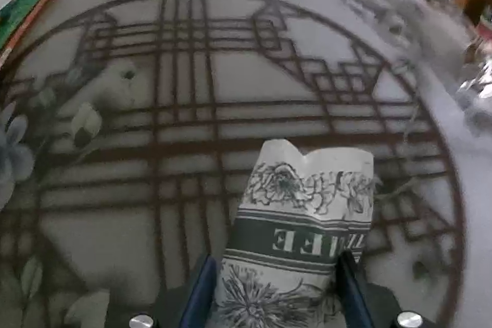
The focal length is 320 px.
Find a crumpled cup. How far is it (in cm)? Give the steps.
Location: (298, 249)
Endpoints: (229, 236), (335, 271)
Size in the image = sqrt((335 - 229)^2 + (271 - 236)^2) = 112 px
Physical size: about 3.8 cm
Depth = focal length * physical size / size in the image = 320 * 3.8 / 112 = 10.9 cm
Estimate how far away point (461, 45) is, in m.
0.37
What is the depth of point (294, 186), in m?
0.11
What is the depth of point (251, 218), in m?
0.10
